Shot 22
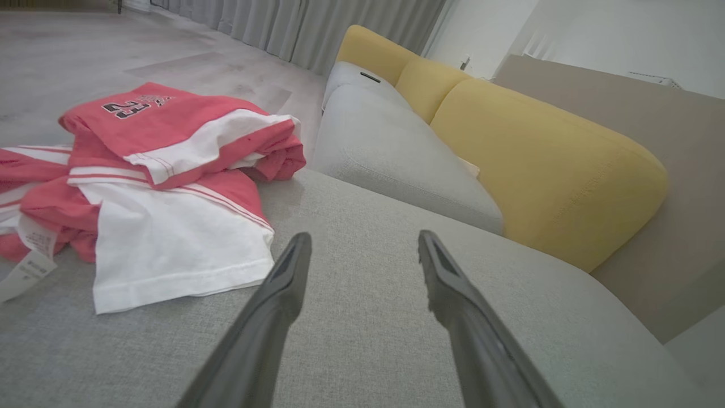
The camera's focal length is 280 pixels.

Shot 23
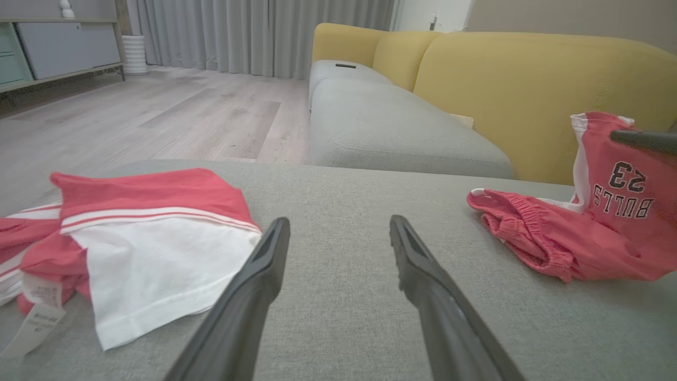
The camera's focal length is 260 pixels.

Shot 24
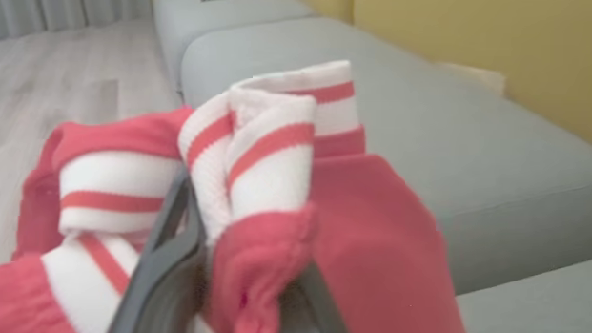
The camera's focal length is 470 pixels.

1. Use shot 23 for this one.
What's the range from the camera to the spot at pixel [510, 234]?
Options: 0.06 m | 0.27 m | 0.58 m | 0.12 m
0.27 m
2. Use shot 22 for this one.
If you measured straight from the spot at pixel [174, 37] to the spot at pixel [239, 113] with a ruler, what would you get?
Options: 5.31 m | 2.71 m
2.71 m
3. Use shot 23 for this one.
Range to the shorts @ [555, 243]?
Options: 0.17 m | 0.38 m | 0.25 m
0.25 m
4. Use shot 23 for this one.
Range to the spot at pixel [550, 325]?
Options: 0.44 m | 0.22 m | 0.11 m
0.22 m
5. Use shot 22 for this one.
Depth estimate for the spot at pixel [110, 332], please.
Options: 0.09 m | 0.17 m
0.17 m
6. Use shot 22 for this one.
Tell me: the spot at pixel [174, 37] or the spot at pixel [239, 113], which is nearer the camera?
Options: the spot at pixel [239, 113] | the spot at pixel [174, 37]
the spot at pixel [239, 113]
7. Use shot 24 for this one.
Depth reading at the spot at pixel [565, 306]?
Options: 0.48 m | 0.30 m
0.48 m
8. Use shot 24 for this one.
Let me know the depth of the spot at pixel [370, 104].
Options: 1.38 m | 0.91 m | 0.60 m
0.91 m
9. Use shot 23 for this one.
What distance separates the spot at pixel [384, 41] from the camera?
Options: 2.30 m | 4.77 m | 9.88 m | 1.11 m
2.30 m
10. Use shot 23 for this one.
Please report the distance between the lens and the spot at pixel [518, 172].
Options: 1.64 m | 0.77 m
0.77 m
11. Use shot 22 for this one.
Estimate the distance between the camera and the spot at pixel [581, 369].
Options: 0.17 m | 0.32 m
0.32 m
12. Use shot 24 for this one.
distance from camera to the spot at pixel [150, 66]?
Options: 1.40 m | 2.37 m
2.37 m
